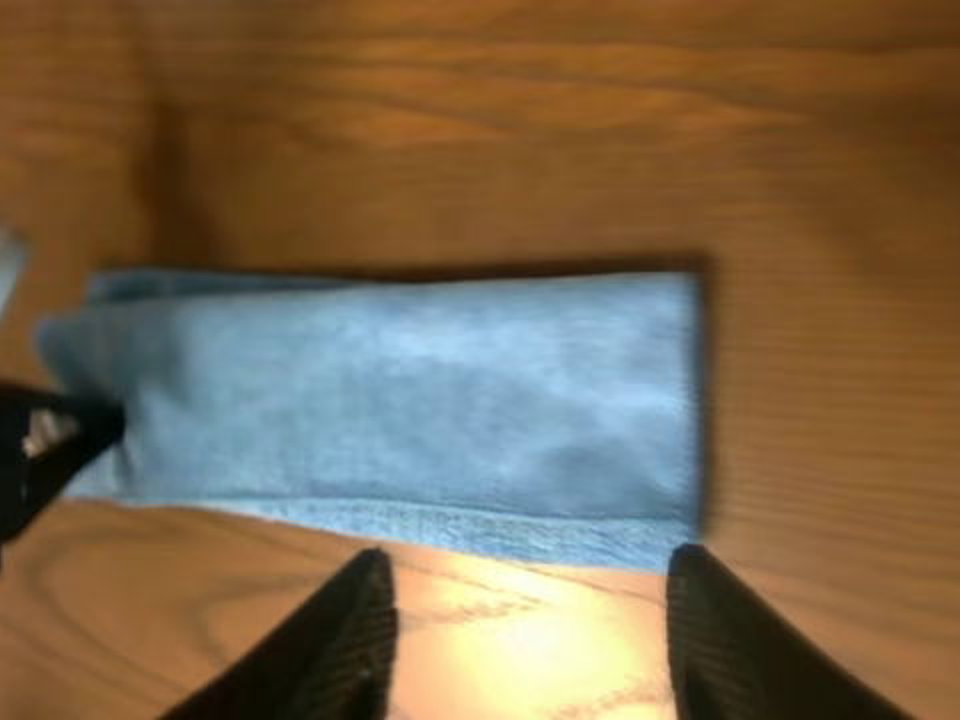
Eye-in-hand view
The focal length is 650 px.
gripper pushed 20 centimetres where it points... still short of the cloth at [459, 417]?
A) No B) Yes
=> A
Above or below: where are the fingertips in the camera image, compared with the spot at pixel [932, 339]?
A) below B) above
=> A
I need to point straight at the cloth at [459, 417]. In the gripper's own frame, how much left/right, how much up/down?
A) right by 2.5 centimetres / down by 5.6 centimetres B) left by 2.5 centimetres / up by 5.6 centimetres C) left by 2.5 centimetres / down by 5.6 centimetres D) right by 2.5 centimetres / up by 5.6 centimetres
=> C
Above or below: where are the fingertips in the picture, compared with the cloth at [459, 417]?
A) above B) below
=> B
